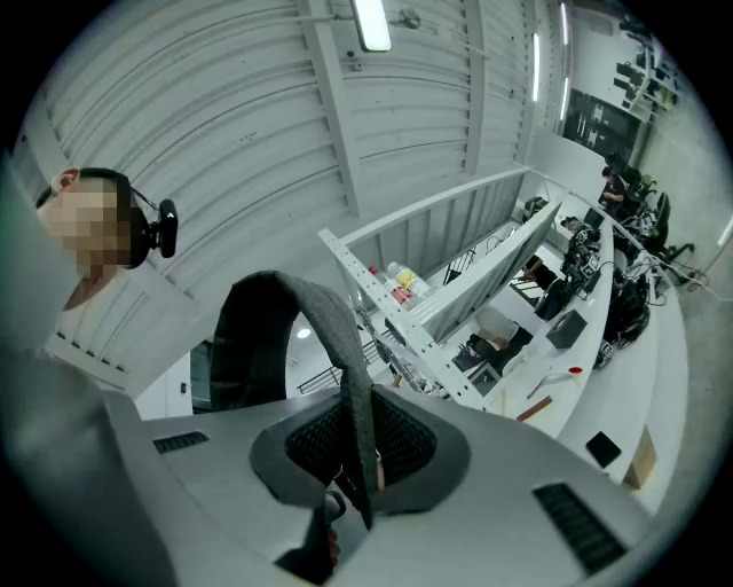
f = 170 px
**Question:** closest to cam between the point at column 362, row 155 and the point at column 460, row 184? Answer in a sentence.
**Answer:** In the comparison between the point at column 362, row 155 and the point at column 460, row 184, the closer to the camera is the point at column 362, row 155.

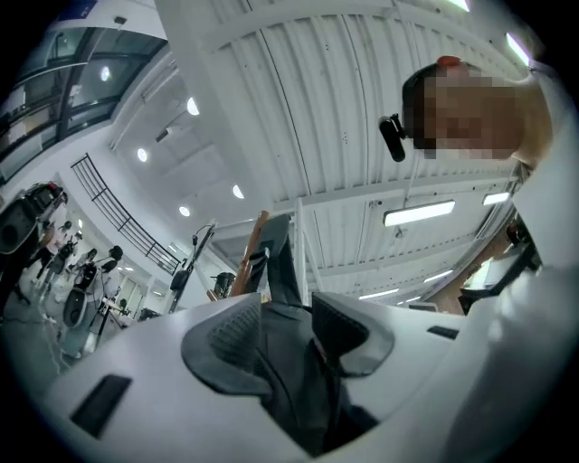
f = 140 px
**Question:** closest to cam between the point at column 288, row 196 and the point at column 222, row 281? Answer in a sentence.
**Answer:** In the comparison between the point at column 288, row 196 and the point at column 222, row 281, the closer to the camera is the point at column 222, row 281.

